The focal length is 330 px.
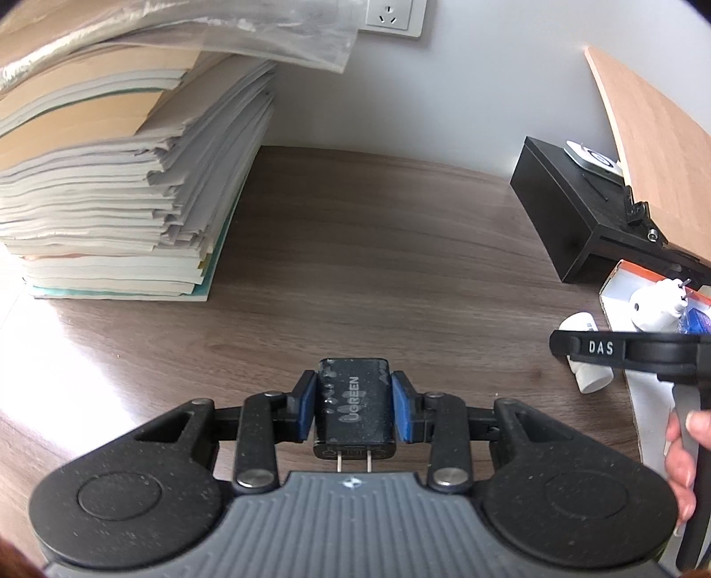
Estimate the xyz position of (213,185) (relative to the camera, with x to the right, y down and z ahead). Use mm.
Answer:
(-97, -81, 202)

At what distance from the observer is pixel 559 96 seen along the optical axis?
0.31 meters

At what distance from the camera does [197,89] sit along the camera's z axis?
0.528 ft

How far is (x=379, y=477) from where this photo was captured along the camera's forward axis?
6.2 cm

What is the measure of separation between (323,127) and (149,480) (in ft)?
1.42

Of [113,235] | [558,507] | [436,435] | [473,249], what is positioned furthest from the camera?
[473,249]

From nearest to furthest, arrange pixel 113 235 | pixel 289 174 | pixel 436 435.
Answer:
1. pixel 436 435
2. pixel 113 235
3. pixel 289 174

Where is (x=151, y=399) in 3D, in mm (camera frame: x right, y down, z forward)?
(-128, 60, 174)

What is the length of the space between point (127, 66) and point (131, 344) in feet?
0.59

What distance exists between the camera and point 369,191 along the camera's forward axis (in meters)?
0.34

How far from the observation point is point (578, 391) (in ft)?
0.68

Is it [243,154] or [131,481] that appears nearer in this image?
[131,481]

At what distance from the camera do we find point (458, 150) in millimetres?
398

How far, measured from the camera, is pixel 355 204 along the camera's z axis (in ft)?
1.05

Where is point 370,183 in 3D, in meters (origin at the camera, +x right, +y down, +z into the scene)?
(0.017, -0.134, 0.351)

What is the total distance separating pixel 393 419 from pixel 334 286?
0.14 m

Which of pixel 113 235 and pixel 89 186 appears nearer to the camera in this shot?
pixel 89 186

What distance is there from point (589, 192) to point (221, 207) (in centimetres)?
34.2

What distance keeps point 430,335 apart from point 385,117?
300mm

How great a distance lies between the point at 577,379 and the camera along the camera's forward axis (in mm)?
206

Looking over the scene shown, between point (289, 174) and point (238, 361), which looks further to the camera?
point (289, 174)

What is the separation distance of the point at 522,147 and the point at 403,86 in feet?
0.60

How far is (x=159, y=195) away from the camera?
0.14 meters
